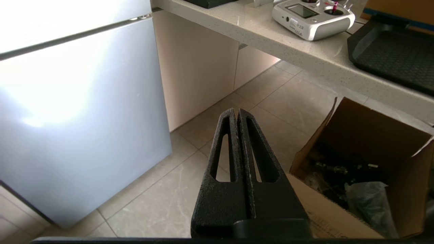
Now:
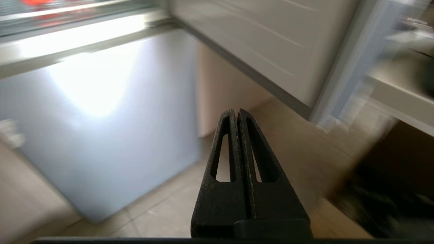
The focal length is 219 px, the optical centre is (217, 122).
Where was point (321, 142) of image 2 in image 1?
[285, 126]
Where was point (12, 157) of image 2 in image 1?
out of view
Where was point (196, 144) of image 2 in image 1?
[168, 138]
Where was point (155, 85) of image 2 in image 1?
[118, 80]
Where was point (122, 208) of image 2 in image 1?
[96, 209]
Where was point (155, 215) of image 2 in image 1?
[131, 212]
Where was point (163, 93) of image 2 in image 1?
[127, 88]
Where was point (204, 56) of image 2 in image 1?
[166, 49]
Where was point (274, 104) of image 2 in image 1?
[240, 94]
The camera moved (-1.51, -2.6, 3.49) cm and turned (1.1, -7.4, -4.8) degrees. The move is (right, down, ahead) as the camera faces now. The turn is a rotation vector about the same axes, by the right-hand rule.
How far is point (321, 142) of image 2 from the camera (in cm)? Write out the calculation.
Same point in image 1: (285, 126)
Lens distortion: small
With the camera's turn undone = (285, 126) rotated by (-1.1, 7.4, 4.8) degrees = (317, 138)
Shift in x = 317 - 321 = -4 px, too small to triangulate
Estimated depth ≈ 136.6 cm
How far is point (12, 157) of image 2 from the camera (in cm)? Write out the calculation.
Same point in image 1: out of view, so can't triangulate
Estimated depth ≈ 58.5 cm
